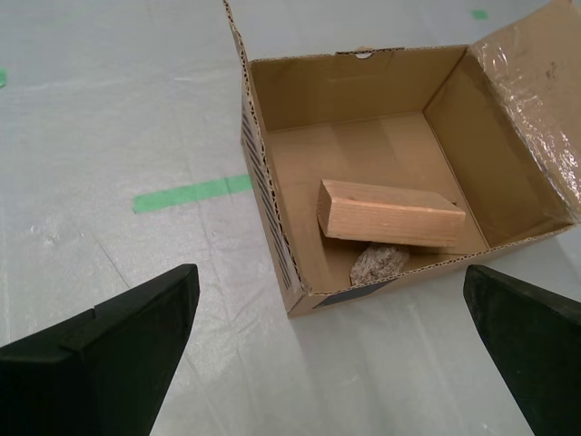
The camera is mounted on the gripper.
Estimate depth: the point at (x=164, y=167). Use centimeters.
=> The depth is 36.8 cm.
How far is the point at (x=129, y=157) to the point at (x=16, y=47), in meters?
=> Somewhere around 0.193 m.
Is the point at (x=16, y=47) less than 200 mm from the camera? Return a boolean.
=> False
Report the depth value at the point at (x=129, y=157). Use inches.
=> Roughly 14.4 in from the viewpoint.
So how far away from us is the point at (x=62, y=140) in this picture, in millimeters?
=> Roughly 362 mm from the viewpoint.
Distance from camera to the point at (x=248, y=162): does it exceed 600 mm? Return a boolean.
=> False
